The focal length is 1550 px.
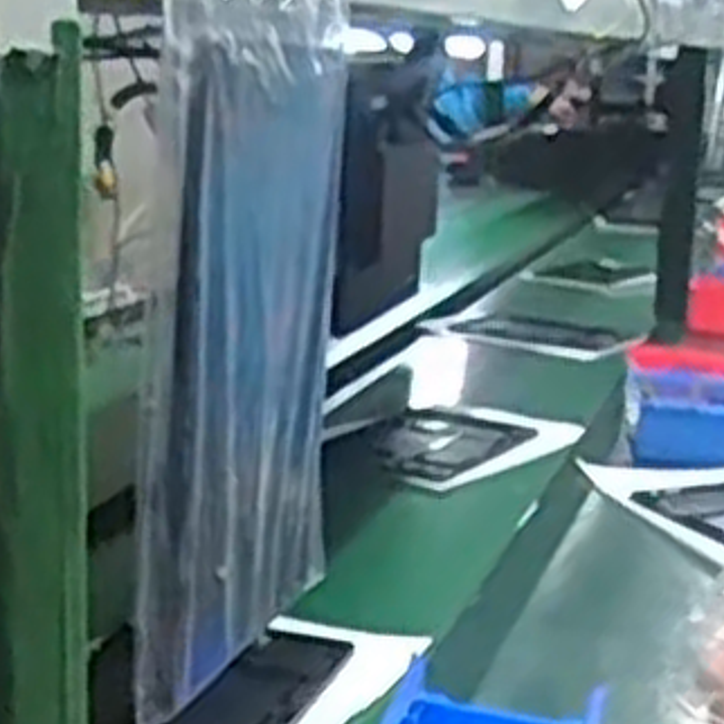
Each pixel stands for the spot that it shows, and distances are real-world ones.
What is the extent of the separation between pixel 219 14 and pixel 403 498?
0.917 m

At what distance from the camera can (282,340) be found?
60.3 cm

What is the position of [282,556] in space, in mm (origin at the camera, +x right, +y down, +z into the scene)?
(-33, 81, 644)

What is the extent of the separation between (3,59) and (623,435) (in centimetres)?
125.7

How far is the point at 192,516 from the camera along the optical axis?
21.47 inches

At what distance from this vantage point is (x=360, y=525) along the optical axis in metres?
1.372

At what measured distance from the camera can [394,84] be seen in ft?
5.564

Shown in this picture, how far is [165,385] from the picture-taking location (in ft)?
1.712

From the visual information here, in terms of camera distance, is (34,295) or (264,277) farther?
(264,277)

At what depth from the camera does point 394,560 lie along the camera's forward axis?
4.376 feet

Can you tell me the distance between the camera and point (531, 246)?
2953 millimetres

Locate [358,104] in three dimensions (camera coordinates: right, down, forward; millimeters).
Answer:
(-3, -279, 1705)

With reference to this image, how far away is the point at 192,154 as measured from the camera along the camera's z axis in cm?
51.0

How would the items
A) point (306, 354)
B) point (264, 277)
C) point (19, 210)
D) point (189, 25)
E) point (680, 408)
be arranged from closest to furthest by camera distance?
point (19, 210), point (189, 25), point (264, 277), point (306, 354), point (680, 408)

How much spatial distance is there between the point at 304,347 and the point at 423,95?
1.124 meters

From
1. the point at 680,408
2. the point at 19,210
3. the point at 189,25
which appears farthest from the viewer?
the point at 680,408

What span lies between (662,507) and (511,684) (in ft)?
1.426

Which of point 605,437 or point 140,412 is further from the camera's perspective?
point 605,437

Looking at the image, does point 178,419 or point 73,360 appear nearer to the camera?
point 73,360

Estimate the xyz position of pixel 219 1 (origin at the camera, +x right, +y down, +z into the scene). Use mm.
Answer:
(-46, -116, 509)

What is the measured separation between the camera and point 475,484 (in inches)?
54.84

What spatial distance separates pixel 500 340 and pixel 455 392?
0.091m

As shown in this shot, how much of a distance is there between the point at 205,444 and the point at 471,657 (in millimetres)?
480
